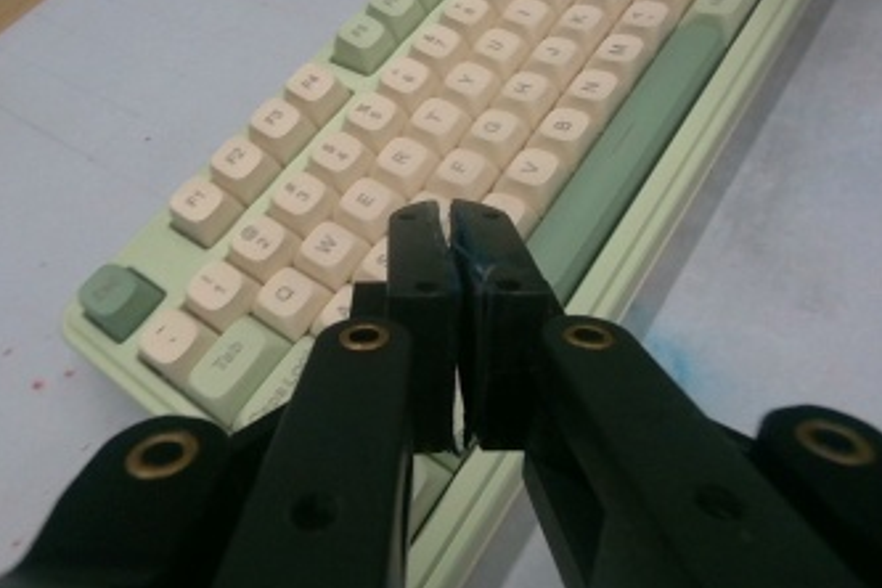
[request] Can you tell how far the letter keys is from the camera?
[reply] 18.6 cm
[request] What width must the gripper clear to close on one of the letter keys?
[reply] 1.6 cm
